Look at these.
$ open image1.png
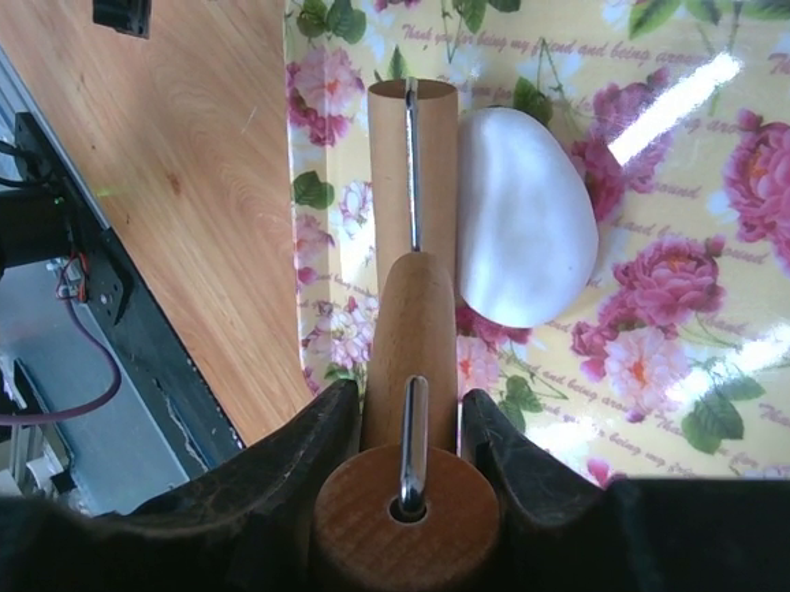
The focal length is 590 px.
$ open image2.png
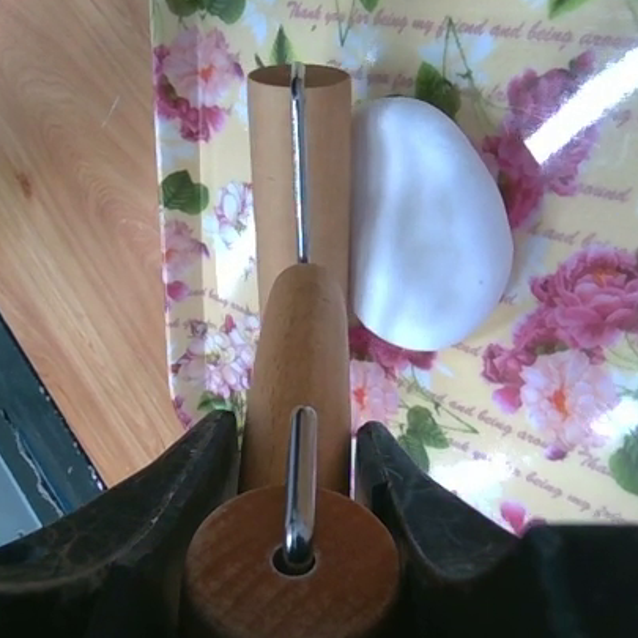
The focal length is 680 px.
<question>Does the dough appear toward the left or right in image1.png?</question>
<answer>Right.</answer>
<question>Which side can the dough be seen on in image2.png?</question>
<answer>Right.</answer>
